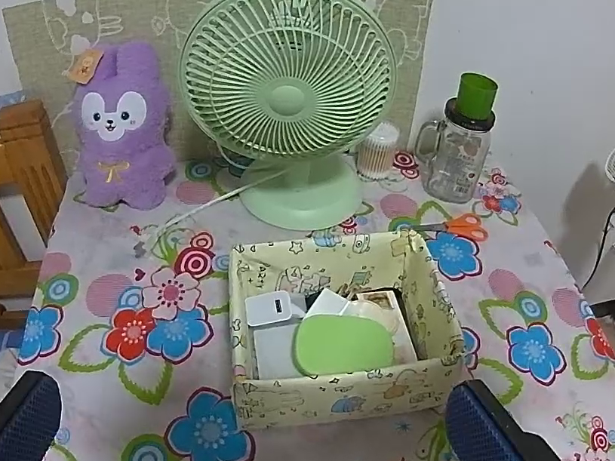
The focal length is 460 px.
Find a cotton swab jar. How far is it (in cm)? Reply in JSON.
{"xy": [379, 152], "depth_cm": 64.8}
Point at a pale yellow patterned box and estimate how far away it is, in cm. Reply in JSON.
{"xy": [342, 399], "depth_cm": 36.9}
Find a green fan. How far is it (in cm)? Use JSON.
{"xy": [290, 93], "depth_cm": 41.8}
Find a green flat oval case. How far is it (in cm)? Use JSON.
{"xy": [342, 346], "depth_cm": 41.1}
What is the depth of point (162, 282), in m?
0.547
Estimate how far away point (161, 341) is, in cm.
48.8
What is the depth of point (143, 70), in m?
0.565
